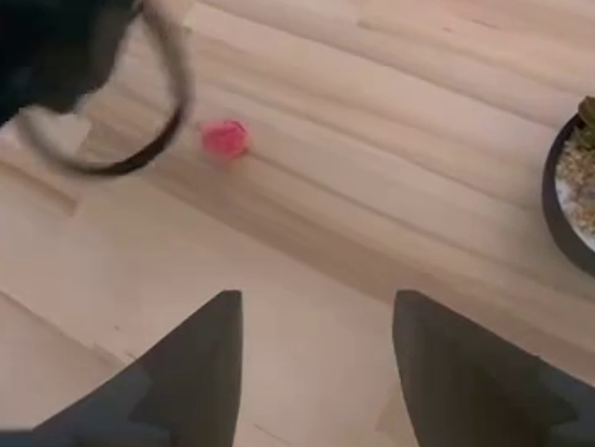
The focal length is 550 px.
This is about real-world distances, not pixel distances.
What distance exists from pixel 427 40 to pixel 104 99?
0.769 ft

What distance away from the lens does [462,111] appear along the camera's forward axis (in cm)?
35.5

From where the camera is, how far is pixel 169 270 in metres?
0.357

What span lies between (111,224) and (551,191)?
271 mm

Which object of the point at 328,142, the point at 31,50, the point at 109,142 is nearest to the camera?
the point at 31,50

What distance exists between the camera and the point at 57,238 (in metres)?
0.377

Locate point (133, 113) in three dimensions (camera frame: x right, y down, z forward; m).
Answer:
(-0.119, -0.080, 0.394)

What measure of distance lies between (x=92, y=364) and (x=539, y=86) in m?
0.334

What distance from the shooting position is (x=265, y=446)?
319 millimetres

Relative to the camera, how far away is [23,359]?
1.170 feet

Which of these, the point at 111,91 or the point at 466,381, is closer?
the point at 466,381

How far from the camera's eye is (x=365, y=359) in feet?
1.061

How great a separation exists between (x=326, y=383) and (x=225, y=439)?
246mm

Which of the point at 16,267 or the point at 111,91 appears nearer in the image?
the point at 16,267

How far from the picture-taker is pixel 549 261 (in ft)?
1.058

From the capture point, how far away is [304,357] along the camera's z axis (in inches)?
12.95

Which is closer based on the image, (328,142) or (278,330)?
(278,330)

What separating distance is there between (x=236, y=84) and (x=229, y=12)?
61 mm

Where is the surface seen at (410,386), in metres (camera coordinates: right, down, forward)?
(0.019, 0.028, 0.096)

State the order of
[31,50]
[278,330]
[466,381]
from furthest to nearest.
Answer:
[278,330]
[31,50]
[466,381]

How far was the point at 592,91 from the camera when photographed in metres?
0.346

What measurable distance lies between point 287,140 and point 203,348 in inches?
11.85

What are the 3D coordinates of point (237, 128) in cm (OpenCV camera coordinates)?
(-4.0, -6.3, 36.4)
